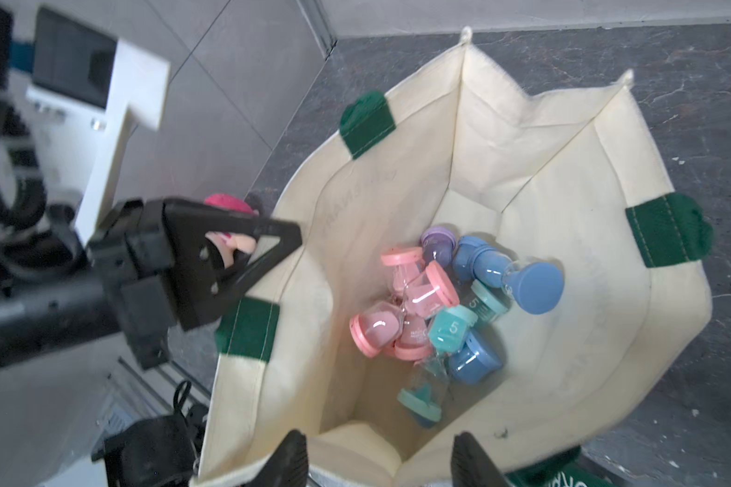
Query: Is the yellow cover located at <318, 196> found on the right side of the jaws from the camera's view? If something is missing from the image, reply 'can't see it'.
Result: can't see it
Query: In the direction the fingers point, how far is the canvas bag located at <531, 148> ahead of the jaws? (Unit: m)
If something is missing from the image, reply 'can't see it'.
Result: approximately 0.187 meters
